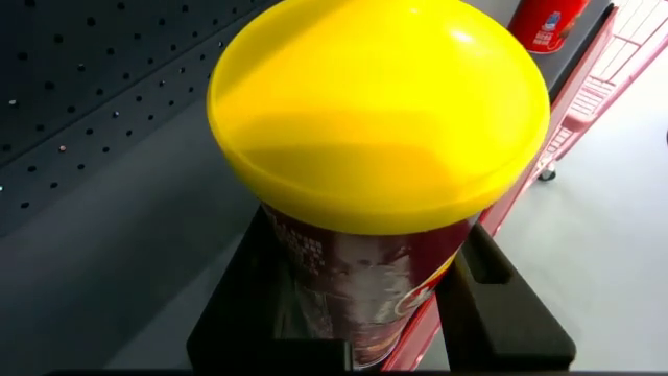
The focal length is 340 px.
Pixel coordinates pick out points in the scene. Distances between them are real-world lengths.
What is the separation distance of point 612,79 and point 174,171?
3.436 feet

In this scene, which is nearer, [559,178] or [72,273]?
[72,273]

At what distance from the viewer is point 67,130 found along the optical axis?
11.32 inches

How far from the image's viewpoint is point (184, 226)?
291 mm

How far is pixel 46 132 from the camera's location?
27.7cm

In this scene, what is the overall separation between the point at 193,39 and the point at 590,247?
4.872 feet

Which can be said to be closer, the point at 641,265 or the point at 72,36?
the point at 72,36

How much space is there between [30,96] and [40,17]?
0.192 feet

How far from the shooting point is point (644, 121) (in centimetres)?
154.3

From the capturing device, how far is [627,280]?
1206 mm

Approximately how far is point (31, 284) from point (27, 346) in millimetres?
48

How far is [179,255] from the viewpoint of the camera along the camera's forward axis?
0.909ft

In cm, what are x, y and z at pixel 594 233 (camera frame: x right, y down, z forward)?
(99.5, 15.4, 130.0)

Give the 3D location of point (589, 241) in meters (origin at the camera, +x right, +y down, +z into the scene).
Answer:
(0.962, 0.184, 1.283)

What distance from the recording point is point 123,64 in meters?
0.297

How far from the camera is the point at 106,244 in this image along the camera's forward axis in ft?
0.928

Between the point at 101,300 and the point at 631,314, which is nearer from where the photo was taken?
the point at 101,300

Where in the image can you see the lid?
(377, 115)
